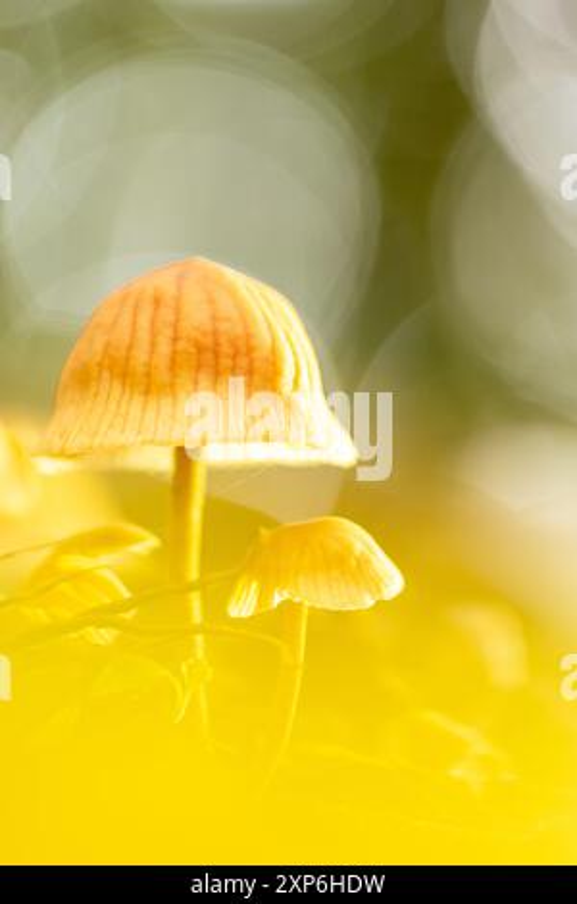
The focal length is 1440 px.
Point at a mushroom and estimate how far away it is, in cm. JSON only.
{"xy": [185, 370], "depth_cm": 9.0}
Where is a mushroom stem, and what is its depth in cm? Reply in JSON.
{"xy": [191, 566], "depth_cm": 9.4}
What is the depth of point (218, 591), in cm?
9.4
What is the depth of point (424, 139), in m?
0.124
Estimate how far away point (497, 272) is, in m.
0.120
